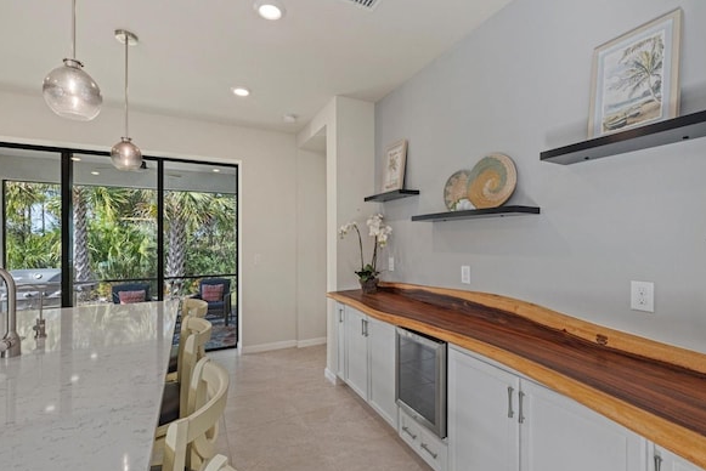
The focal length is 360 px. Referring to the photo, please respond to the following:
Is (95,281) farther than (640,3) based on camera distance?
Yes

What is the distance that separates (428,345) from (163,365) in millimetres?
1315

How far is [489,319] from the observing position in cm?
217

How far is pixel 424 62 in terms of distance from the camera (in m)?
2.95

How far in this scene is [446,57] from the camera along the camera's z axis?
109 inches

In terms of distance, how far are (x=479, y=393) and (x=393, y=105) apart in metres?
2.70

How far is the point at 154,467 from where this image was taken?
1.27 m

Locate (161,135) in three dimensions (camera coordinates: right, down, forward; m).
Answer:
(-2.15, -1.12, 4.15)

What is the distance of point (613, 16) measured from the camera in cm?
166

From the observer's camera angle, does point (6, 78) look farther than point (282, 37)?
Yes

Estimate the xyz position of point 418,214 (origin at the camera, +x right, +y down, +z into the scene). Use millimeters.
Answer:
(567, -181, 3102)

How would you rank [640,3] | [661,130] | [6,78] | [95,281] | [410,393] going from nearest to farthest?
[661,130]
[640,3]
[410,393]
[6,78]
[95,281]

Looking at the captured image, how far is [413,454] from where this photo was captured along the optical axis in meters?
2.32

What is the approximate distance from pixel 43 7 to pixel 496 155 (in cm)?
294

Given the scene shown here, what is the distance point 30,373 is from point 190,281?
3.28 metres

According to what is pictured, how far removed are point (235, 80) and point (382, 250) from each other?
2.06 metres

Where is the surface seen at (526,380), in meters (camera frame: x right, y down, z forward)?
(0.71, 0.59, 1.45)

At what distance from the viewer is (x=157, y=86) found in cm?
340

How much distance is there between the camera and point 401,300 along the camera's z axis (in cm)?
291

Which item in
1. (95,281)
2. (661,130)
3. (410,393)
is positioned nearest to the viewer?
(661,130)

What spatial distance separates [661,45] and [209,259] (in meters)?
4.59

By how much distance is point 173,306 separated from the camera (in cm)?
288
